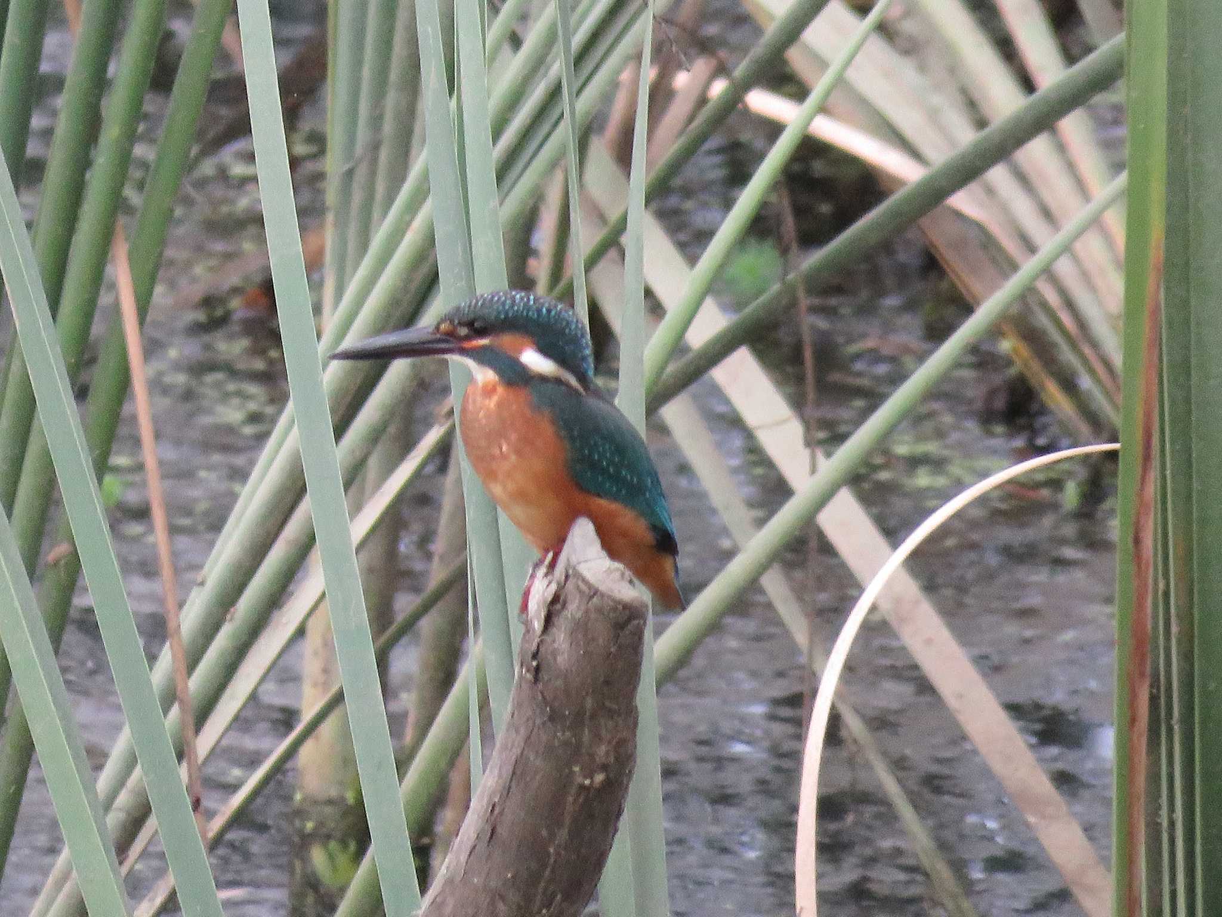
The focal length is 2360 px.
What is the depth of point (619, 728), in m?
0.524
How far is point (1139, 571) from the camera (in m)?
0.559
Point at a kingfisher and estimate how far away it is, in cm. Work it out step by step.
Location: (546, 429)
Opposite edges: (449, 312), (681, 605)
Size in the image = sqrt((681 - 449)^2 + (605 - 312)^2) = 374 px
Real size: about 11.5 cm
Distance from the camera = focal length * real size / size in the image = 2360 * 11.5 / 374 = 72.6 cm
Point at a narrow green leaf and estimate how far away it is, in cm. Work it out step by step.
Location: (855, 450)
Opposite edges: (657, 670), (1123, 175)
Size in the image = sqrt((1123 - 657)^2 + (670 - 175)^2) = 680 px
Real size: about 20.7 cm
Distance from the camera = focal length * real size / size in the image = 2360 * 20.7 / 680 = 71.8 cm
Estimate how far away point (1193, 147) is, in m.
0.535
